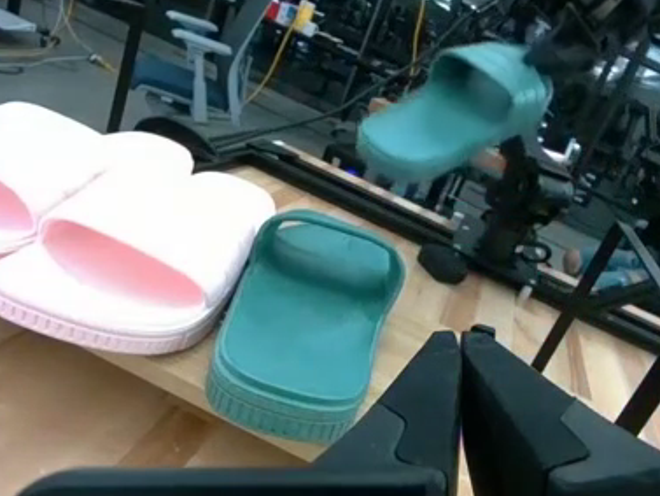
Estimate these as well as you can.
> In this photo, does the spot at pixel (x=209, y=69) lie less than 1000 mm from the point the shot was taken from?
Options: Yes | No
No
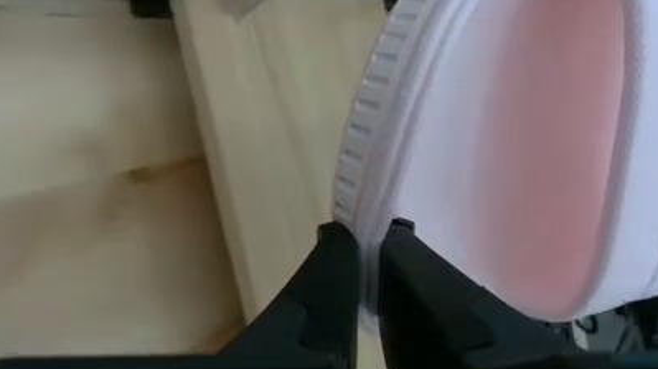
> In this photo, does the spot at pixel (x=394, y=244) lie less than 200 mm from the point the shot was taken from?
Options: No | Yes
Yes
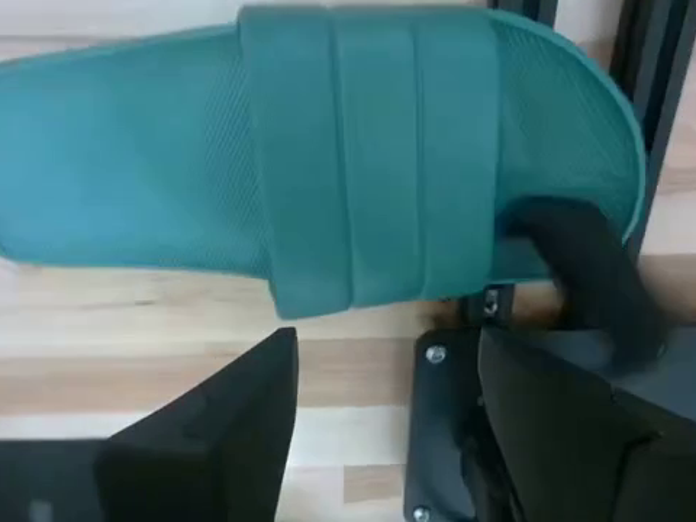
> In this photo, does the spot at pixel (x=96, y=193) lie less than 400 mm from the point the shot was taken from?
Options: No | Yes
Yes
